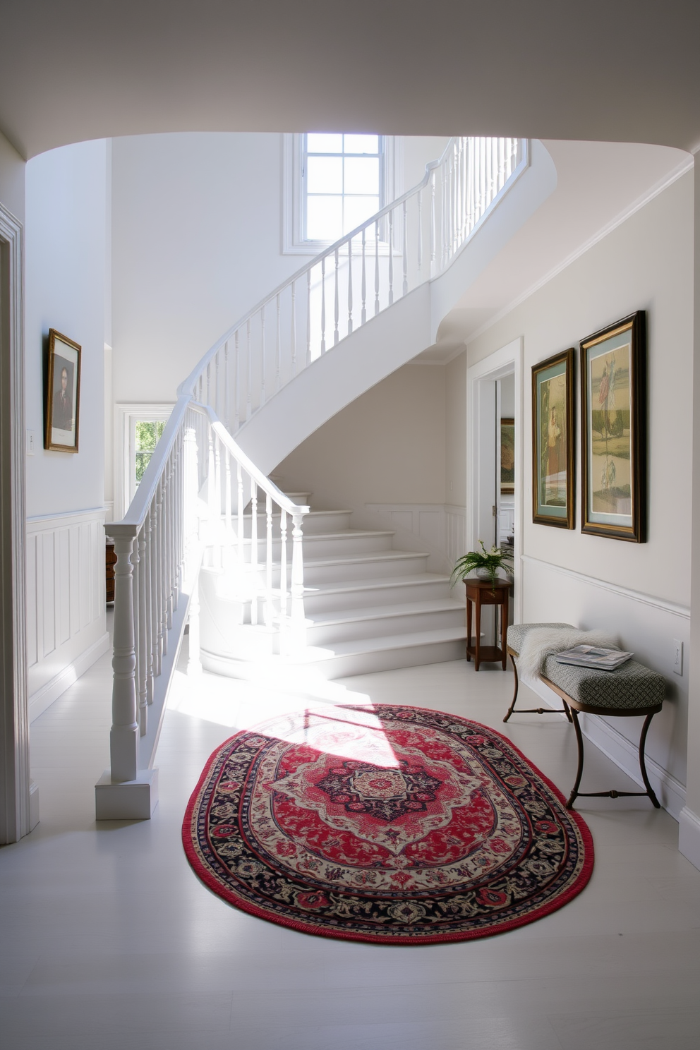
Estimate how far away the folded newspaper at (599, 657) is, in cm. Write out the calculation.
Edge pixels: (558, 653), (624, 663)
Physical size ≈ 28.7 cm
Apparent size = √((624 - 558)² + (663 - 653)²) = 67 px
Focal length ≈ 690 px
Distance from the camera = focal length · physical size / apparent size = 690 · 28.7 / 67 = 295.6 cm
